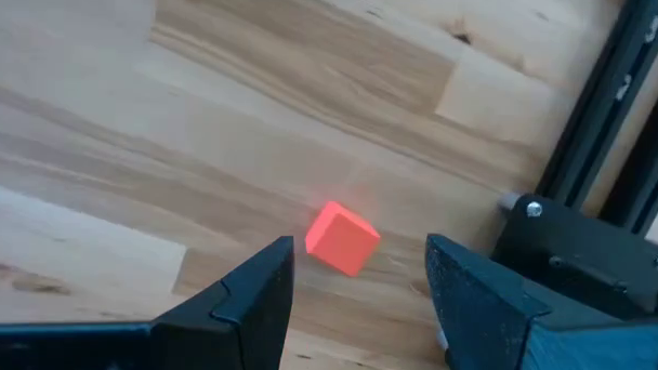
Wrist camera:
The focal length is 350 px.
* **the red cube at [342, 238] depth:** 0.192 m.
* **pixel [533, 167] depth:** 0.239 m.
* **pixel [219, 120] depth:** 0.211 m.
